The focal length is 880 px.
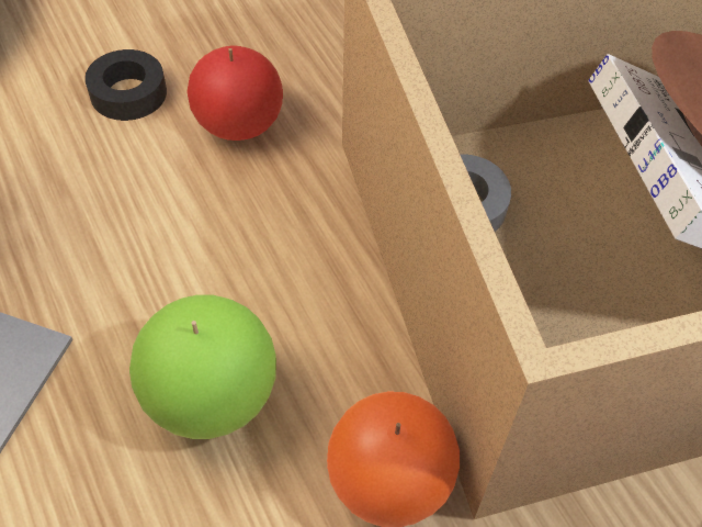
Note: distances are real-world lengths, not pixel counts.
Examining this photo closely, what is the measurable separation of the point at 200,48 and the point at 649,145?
390 millimetres

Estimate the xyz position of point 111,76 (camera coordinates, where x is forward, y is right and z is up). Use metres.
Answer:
(0.694, -0.186, 0.145)

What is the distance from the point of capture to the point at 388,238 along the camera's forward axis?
576mm

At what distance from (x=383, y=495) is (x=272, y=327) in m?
0.159

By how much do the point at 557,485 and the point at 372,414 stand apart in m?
0.118

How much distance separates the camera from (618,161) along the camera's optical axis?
2.176 feet

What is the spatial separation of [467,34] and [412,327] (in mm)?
202

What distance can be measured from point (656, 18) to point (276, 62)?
0.972 feet

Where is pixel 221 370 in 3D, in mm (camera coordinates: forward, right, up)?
(479, -70, -58)

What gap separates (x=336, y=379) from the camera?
0.557 m

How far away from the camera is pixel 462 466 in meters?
0.507

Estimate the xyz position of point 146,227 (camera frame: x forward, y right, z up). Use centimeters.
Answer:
(62.2, -14.2, 2.5)

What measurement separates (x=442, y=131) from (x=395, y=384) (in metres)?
0.180

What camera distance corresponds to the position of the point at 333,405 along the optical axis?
546mm

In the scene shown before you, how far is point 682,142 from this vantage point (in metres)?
0.501

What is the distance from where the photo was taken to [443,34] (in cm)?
58.7

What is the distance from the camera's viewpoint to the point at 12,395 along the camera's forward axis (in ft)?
1.778

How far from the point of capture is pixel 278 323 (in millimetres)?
579
